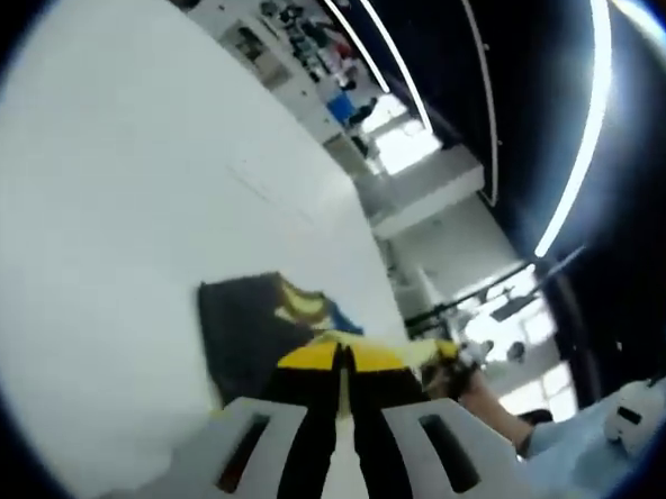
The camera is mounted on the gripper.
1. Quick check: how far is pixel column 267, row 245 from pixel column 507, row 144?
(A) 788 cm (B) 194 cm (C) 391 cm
C
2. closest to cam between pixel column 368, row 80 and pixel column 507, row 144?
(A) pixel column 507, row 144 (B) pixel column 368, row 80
A
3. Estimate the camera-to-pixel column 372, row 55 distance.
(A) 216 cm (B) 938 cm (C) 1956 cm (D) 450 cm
D
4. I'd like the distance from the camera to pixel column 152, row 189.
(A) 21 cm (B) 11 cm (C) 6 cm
A
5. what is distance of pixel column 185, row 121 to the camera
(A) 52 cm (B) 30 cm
B
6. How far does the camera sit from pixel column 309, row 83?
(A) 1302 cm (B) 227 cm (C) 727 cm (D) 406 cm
B
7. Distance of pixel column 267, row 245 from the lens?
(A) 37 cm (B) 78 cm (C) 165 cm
A
